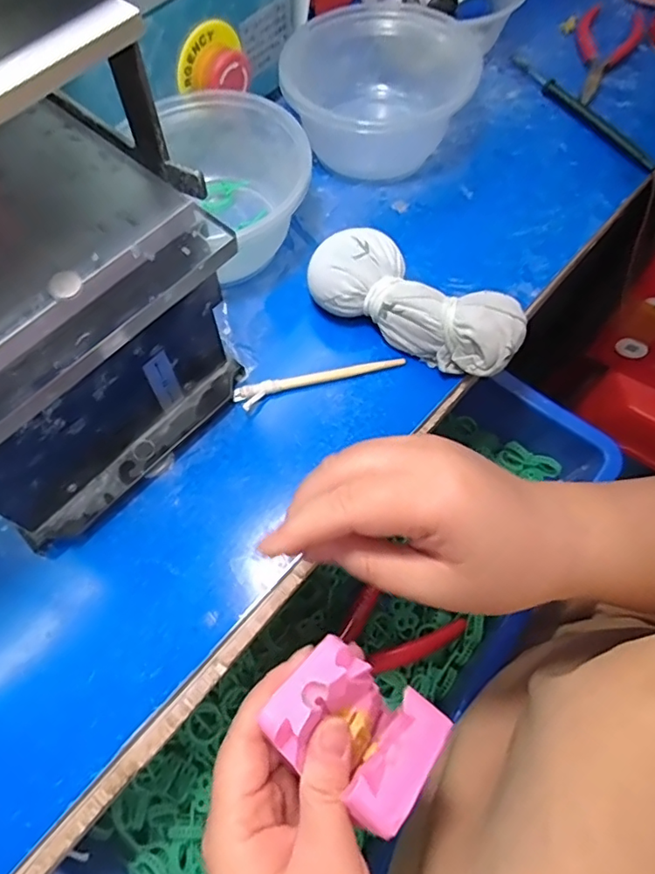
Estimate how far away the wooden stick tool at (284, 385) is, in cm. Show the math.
Edge pixels: (242, 405), (402, 358)
True size across the line of sight ≈ 10.5 cm
Size in pixels = sqrt((402 - 242)^2 + (405 - 358)^2) = 167 px
Focal length ≈ 540 px
Depth = focal length * true size / size in pixels = 540 * 10.5 / 167 = 34.0 cm
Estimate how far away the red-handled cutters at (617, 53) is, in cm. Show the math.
Edge pixels: (645, 19), (580, 97)
True size across the line of sight ≈ 8.4 cm
Size in pixels = sqrt((645 - 580)^2 + (97 - 19)^2) = 102 px
Depth = focal length * true size / size in pixels = 540 * 8.4 / 102 = 44.5 cm
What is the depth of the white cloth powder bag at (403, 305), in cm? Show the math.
Edge pixels: (313, 252), (516, 352)
True size across the line of sight ≈ 14.1 cm
Size in pixels = sqrt((516 - 313)^2 + (352 - 252)^2) = 226 px
Depth = focal length * true size / size in pixels = 540 * 14.1 / 226 = 33.7 cm
